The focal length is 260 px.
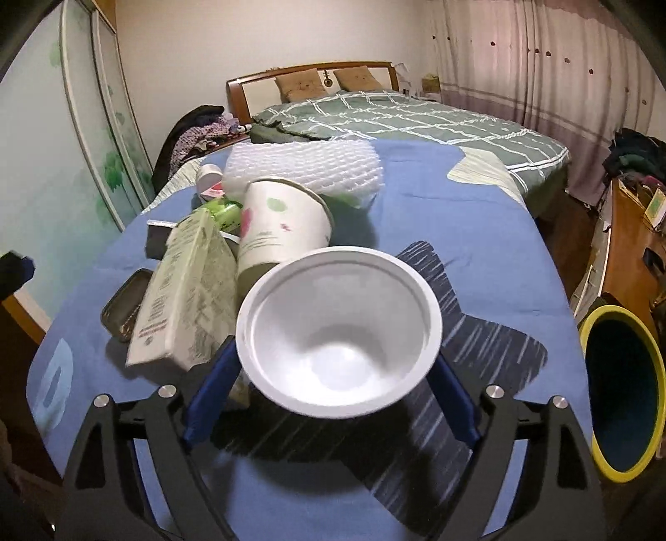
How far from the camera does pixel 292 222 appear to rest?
0.556 feet

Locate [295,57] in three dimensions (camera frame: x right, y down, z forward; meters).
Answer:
(-0.342, -2.106, 1.830)

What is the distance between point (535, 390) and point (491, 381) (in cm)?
3.6

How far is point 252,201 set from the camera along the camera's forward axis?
0.180 m

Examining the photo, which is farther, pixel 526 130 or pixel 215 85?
pixel 215 85

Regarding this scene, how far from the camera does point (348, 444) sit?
117 millimetres

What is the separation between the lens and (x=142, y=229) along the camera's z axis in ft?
1.085

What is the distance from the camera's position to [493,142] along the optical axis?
1022 millimetres

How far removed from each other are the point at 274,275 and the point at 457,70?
3562mm

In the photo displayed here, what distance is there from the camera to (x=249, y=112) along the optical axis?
192.4 cm

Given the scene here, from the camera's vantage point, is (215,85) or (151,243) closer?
(151,243)

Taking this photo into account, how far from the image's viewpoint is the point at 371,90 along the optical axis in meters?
2.086

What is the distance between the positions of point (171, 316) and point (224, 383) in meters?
0.037

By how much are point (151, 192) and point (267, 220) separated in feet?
6.967

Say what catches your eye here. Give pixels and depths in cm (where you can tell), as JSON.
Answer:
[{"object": "yellow-rimmed bin", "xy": [624, 395]}, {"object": "white plastic bowl", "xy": [339, 333], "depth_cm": 13.0}]

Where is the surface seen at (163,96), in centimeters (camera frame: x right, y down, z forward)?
(-145.9, -153.5, 146.8)

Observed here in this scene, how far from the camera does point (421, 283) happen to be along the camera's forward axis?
0.369ft

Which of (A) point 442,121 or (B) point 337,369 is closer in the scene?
(B) point 337,369
